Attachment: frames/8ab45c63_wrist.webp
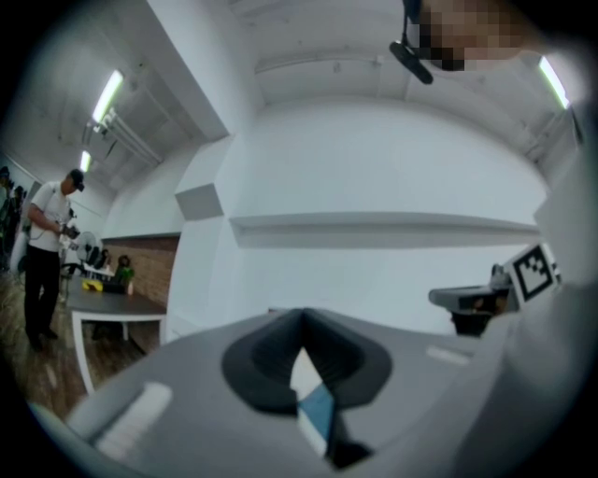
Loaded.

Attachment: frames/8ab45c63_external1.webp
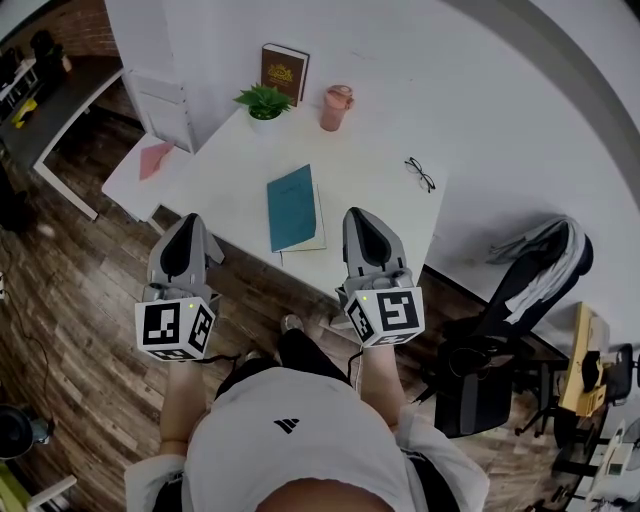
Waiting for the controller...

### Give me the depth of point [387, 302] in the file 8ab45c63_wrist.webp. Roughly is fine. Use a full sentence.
Looking through the camera, point [387, 302] in the file 8ab45c63_wrist.webp is about 64 centimetres away.

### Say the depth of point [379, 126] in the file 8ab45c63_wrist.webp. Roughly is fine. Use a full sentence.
The depth of point [379, 126] in the file 8ab45c63_wrist.webp is 87 centimetres.

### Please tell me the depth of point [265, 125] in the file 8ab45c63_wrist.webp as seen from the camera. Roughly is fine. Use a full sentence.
The distance from the camera to point [265, 125] in the file 8ab45c63_wrist.webp is 112 centimetres.

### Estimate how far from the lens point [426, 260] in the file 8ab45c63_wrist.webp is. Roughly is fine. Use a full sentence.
Point [426, 260] in the file 8ab45c63_wrist.webp sits 66 centimetres from the camera.

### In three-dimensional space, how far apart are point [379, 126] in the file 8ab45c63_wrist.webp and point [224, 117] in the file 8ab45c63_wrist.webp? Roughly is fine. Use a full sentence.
The 3D distance between point [379, 126] in the file 8ab45c63_wrist.webp and point [224, 117] in the file 8ab45c63_wrist.webp comes to 120 centimetres.

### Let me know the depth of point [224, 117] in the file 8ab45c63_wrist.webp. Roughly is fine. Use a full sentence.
The range from the camera to point [224, 117] in the file 8ab45c63_wrist.webp is 77 centimetres.

